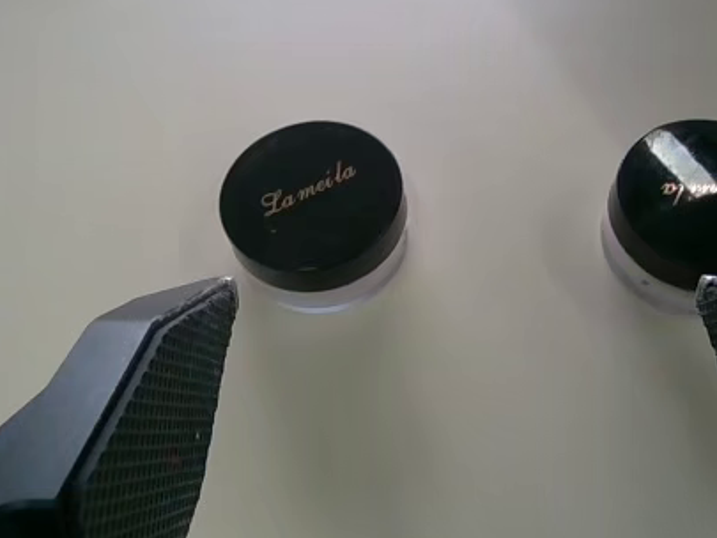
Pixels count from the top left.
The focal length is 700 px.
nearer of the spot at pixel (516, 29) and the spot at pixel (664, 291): The spot at pixel (664, 291)
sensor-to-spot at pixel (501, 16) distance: 0.257 metres
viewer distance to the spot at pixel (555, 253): 0.198 metres
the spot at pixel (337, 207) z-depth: 0.185 metres
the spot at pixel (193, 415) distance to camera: 0.086 metres
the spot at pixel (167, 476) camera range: 0.077 metres
